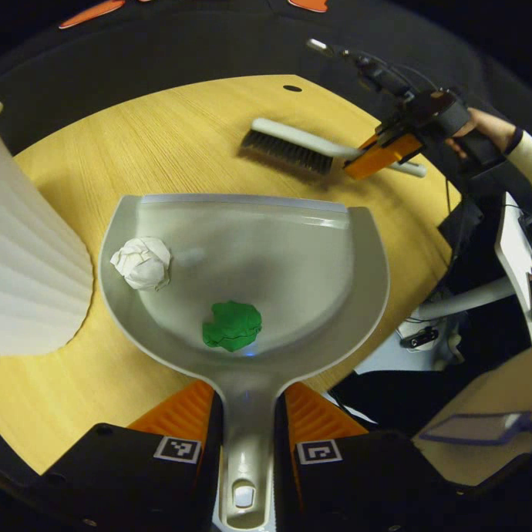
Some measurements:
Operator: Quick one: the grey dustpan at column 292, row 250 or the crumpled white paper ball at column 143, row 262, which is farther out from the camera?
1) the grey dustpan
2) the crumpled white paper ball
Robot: 1
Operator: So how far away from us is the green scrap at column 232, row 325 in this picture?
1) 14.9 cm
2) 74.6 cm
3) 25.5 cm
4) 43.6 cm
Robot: 1
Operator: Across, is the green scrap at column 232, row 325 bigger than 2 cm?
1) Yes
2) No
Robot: 1
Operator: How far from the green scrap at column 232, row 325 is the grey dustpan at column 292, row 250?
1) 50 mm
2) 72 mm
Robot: 2
